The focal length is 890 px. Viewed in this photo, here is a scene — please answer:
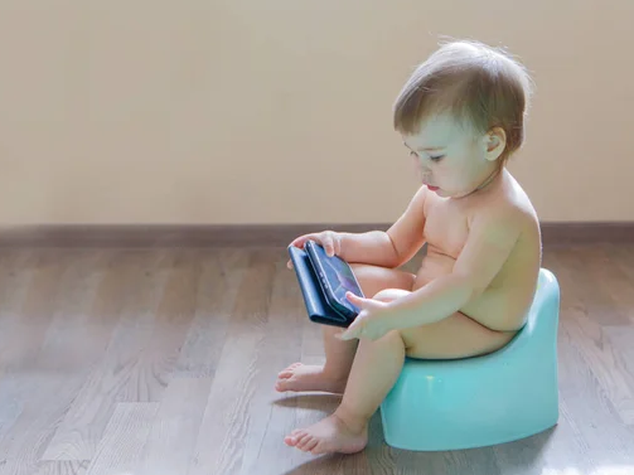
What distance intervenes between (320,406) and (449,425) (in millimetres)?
226

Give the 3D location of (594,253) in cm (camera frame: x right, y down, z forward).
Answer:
(63, 4, 203)

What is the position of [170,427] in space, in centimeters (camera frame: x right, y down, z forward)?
(-22, 29, 134)

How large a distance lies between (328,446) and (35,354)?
616 millimetres

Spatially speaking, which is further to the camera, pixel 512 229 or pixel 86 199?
pixel 86 199

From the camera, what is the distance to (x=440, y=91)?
1.17m

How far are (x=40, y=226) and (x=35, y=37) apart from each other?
1.42 feet

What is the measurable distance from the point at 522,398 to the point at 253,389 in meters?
0.43

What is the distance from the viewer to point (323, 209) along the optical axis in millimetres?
2077

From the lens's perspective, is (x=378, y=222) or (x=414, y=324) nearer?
(x=414, y=324)

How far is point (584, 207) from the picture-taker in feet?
6.82

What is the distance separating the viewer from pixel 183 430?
134 centimetres

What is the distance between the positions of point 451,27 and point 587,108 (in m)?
0.36

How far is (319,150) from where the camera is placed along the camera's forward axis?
204cm

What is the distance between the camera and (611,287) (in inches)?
72.2

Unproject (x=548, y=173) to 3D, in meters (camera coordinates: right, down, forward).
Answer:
(0.53, -0.15, 2.05)

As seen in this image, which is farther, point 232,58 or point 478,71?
point 232,58

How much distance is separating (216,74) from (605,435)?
1.15 meters

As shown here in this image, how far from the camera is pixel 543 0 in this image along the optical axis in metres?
1.94

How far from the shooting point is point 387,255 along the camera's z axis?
1.40m

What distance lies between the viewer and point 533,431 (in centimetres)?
131
